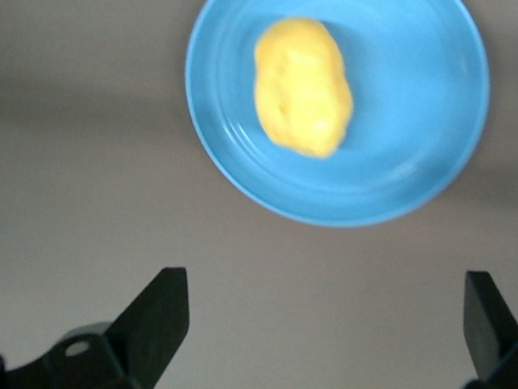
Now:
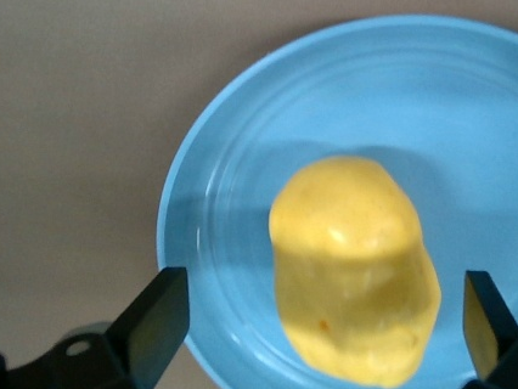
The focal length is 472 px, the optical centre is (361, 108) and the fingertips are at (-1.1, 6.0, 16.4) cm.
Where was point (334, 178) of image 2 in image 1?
[294, 23]
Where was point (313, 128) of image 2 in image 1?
[285, 7]
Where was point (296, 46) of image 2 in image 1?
out of view
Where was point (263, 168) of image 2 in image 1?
[252, 29]
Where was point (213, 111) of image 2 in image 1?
out of view
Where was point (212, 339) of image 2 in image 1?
[210, 129]
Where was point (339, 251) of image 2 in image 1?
[293, 60]
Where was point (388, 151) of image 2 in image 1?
[329, 23]
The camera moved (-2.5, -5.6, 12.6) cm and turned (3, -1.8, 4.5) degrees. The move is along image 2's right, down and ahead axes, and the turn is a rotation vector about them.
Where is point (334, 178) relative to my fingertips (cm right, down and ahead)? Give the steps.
Same point in image 1: (294, 23)
Lens distortion: small
With the camera's turn undone = (294, 23) rotated by (-3, 1.8, -4.5) degrees = (304, 53)
Disparity in y = 53 − 178 = -125 px
Pixels from centre = 53 − 108 = -55 px
Depth = (focal length × move down − pixels from centre × move ahead) ÷ disparity = (472 × (-5.6) − (-55) × 12.6) ÷ (-125) = (-2643.2 − (-693)) ÷ (-125) = -1950.2 ÷ (-125) = 15.6 cm
Right of the camera = (x − centre x) × depth ÷ focal length = (334 − 361) × 15.6 ÷ 472 = -0.9 cm
Down from the camera = (y − centre y) × depth ÷ focal length = (178 − 108) × 15.6 ÷ 472 = 2.3 cm
Offset = (right, down, depth) − fingertips = (-0.9, 2.3, 15.6) − (-1.1, 6.0, 16.4) = (0.2, -3.7, -0.8) cm
Would closing now pinch that exact spot? no
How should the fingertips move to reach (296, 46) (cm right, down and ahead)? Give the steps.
Same point in image 1: out of view, so can't triangulate
Depth ≈ 16.3 cm
Right of the camera = (x − centre x) × depth ÷ focal length = (296 − 361) × 16.3 ÷ 472 = -2.2 cm
Down from the camera = (y − centre y) × depth ÷ focal length = (46 − 108) × 16.3 ÷ 472 = -2.1 cm
Offset = (right, down, depth) − fingertips = (-2.2, -2.1, 16.3) − (-1.1, 6.0, 16.4) = (-1.1, -8.1, -0.1) cm
Would closing now pinch that exact spot? no
